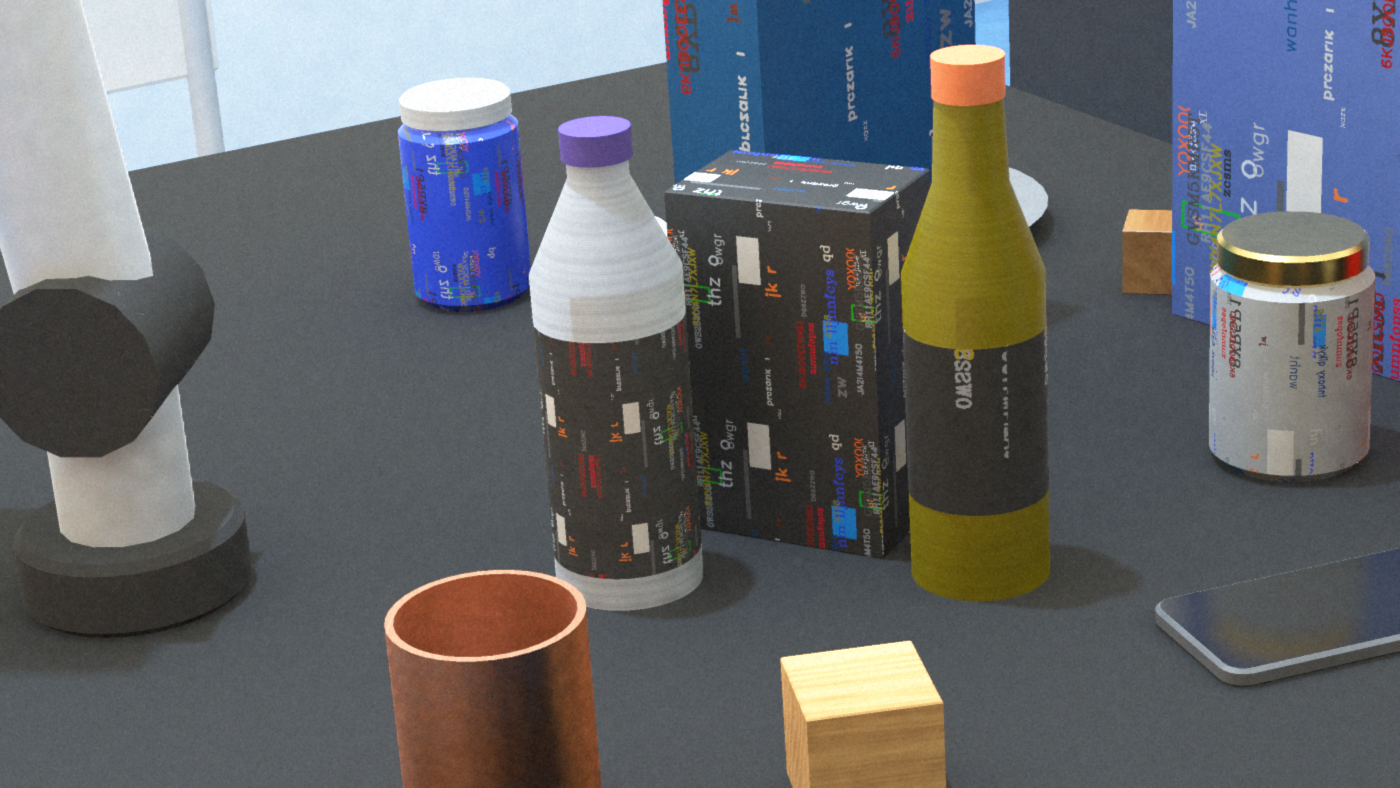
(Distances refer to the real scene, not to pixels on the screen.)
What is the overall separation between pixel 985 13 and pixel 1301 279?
159.25 inches

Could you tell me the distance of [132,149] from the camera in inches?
173.51

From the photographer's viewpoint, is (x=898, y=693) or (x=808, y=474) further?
(x=808, y=474)

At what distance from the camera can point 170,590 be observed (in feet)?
3.84

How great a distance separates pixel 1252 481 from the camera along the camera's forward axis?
1252 millimetres

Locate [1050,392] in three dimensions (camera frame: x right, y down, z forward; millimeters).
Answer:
(176, -1, 1367)

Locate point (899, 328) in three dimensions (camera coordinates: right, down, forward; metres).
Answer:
(0.087, -0.028, 1.182)

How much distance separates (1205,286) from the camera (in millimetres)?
1433

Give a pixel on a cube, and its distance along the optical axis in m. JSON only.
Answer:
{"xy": [862, 719], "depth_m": 0.970}

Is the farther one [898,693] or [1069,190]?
[1069,190]

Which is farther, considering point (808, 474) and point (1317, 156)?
point (1317, 156)

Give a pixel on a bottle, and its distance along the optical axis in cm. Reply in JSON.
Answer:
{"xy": [975, 353], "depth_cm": 111.4}

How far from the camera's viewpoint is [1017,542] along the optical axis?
3.770ft

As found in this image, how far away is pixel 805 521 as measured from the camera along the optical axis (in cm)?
121.2

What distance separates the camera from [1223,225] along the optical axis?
1.41 m

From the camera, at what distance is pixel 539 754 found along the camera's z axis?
92.9 cm

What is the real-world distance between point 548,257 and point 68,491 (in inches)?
9.33

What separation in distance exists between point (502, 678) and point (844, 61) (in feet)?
1.65

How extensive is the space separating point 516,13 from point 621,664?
3.69m
